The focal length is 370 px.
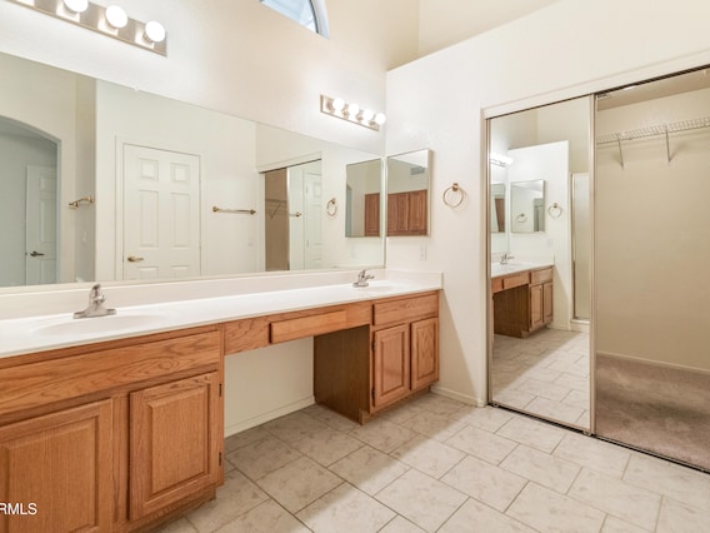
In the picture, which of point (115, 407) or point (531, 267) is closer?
point (115, 407)

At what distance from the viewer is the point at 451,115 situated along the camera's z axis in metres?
2.66

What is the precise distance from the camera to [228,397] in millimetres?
2138

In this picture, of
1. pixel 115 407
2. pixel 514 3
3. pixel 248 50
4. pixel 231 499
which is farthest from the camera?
pixel 514 3

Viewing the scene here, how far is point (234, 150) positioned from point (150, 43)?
2.05ft

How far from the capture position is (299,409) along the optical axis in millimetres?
2505

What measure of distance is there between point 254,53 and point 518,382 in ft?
8.99

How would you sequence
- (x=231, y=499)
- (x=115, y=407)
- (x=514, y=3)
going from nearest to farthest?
(x=115, y=407), (x=231, y=499), (x=514, y=3)

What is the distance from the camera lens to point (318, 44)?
2564 mm

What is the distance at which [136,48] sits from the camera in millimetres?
1758

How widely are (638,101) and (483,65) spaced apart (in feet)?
3.05

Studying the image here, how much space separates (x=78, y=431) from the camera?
1183 millimetres

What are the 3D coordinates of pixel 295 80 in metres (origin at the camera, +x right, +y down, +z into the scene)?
(-0.40, -1.23, 2.44)

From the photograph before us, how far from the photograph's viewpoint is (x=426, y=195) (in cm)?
281

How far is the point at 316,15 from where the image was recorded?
9.04 feet

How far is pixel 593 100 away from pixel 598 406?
1.80 meters

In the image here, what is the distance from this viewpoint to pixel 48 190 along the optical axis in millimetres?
1589

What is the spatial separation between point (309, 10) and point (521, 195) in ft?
6.80

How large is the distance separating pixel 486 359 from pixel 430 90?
2.00 m

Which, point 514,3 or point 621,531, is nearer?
point 621,531

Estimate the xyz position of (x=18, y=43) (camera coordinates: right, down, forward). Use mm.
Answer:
(-1373, -909, 1477)

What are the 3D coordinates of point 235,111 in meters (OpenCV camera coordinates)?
(-0.70, -0.90, 2.14)

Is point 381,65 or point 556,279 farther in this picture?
point 381,65
